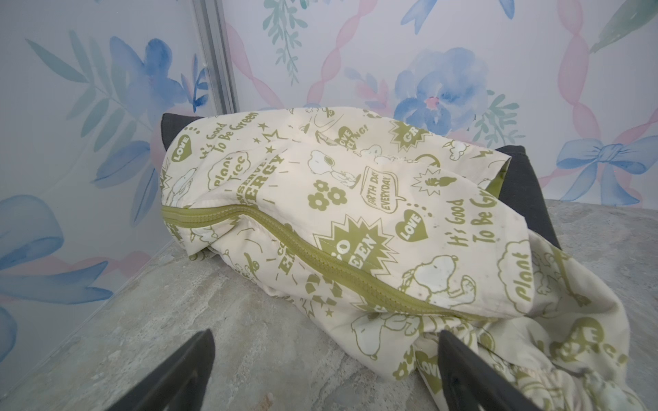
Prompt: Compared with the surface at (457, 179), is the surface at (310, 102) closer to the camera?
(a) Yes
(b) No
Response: b

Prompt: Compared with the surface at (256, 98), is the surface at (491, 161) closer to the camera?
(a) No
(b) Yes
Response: b

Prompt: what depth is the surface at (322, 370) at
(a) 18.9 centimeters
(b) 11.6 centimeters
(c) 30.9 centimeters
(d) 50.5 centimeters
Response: a

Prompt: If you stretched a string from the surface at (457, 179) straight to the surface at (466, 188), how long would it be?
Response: 1.3 centimeters.

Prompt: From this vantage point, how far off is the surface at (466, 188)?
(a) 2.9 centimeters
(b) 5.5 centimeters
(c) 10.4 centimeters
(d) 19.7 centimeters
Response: d

